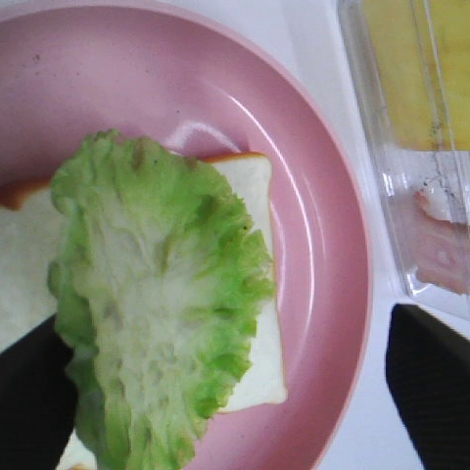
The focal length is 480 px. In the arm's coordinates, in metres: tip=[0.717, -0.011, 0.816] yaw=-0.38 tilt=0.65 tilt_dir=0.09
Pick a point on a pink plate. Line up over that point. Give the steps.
Pink plate: pixel (34, 75)
Spot straight below the gripper: (139, 291)
Error right in the image ≈ -0.029 m
Error up in the image ≈ 0.072 m
Image right, in the arm's axes = (cos(yaw), sin(yaw)) = (cos(-0.38), sin(-0.38)) = (0.929, -0.371)
Image up, in the arm's axes = (-sin(yaw), cos(yaw)) = (0.371, 0.929)
Move = error right * image right + error up * image up = -0.029 * (0.929, -0.371) + 0.072 * (0.371, 0.929) = (0.000, 0.078) m
Goal = tip + move = (0.717, -0.011) + (0.000, 0.078) = (0.717, 0.067) m
Distance to move = sqrt(0.000^2 + 0.078^2) = 0.078 m
Lined up before moving (within 0.02 m)? 0.078 >= 0.02, so no
